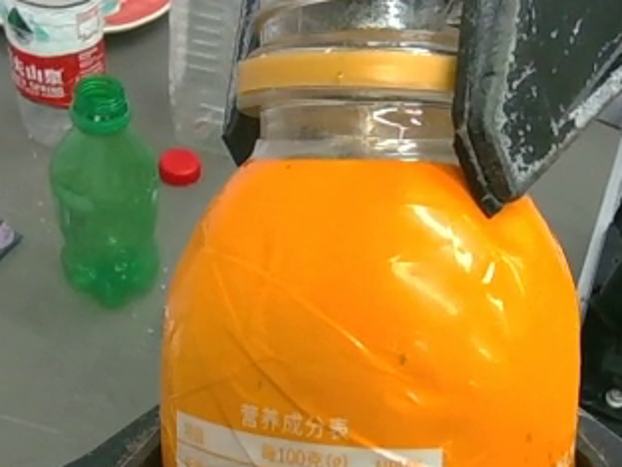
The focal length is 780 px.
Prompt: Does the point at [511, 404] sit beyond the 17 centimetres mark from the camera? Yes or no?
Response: no

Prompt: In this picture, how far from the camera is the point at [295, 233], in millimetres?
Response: approximately 97 millimetres

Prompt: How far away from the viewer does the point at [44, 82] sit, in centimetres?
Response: approximately 56.3 centimetres

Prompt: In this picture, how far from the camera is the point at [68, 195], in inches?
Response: approximately 17.9 inches

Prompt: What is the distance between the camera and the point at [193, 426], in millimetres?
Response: approximately 99 millimetres

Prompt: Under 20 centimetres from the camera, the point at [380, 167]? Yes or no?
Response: yes

